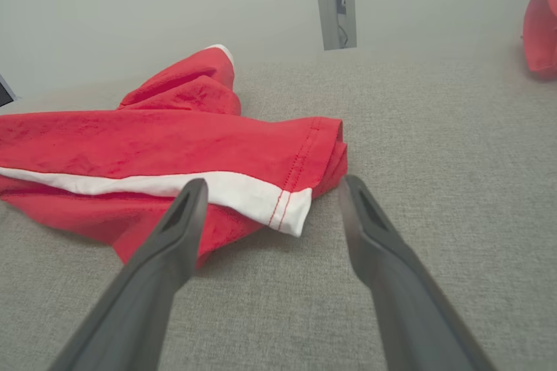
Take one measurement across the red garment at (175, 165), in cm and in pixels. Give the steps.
Physical size ~ 21.8 cm
Opposite edges: (26, 213), (328, 118)
Size in the image = sqrt((328 - 26)**2 + (213 - 118)**2) = 317 px
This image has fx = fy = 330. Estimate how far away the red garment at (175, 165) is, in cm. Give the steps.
Depth = focal length * physical size / size in the image = 330 * 21.8 / 317 = 22.7 cm
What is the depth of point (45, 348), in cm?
17.7
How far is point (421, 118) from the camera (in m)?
0.245
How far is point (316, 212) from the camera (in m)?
0.196
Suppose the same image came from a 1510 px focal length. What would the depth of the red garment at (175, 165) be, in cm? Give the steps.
Depth = focal length * physical size / size in the image = 1510 * 21.8 / 317 = 103.8 cm
